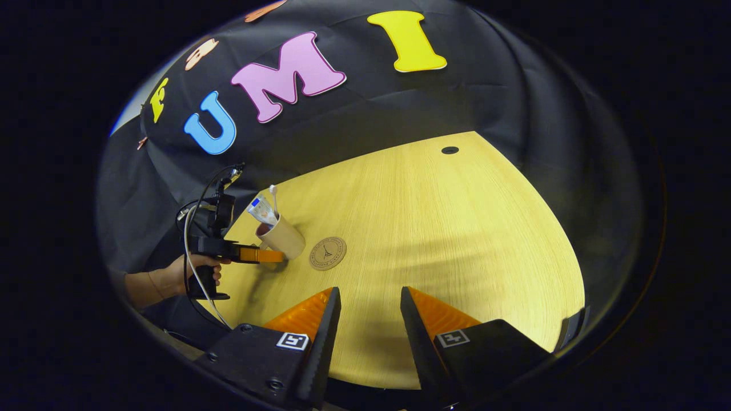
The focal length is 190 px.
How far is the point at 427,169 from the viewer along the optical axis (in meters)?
0.438

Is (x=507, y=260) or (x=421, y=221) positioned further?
(x=421, y=221)

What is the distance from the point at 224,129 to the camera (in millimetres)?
527

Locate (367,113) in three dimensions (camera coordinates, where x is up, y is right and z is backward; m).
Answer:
(0.357, 0.003, -0.521)

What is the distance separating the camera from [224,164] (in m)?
0.685

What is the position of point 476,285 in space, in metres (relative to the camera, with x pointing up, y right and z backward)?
(-0.113, 0.146, -0.193)

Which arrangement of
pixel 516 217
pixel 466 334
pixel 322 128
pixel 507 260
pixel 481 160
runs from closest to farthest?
pixel 466 334
pixel 507 260
pixel 516 217
pixel 481 160
pixel 322 128

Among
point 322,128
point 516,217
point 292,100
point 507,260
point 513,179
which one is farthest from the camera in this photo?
point 322,128

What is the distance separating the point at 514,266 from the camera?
0.180 m

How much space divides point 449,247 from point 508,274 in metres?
0.108

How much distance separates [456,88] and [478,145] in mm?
217

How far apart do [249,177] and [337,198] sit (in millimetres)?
589

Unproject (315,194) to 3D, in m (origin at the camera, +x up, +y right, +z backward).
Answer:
(0.058, -0.170, -0.589)

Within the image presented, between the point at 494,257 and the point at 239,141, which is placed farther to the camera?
the point at 239,141

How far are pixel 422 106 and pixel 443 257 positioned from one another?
50.7 centimetres

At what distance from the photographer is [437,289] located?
0.217m

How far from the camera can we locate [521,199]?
24.6 centimetres

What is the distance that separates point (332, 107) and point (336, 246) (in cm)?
49.2

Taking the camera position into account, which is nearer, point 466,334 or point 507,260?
point 466,334

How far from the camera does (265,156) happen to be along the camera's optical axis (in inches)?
26.78

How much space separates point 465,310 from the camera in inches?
6.83

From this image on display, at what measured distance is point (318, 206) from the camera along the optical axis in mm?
524

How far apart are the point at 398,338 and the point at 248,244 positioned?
0.605 metres
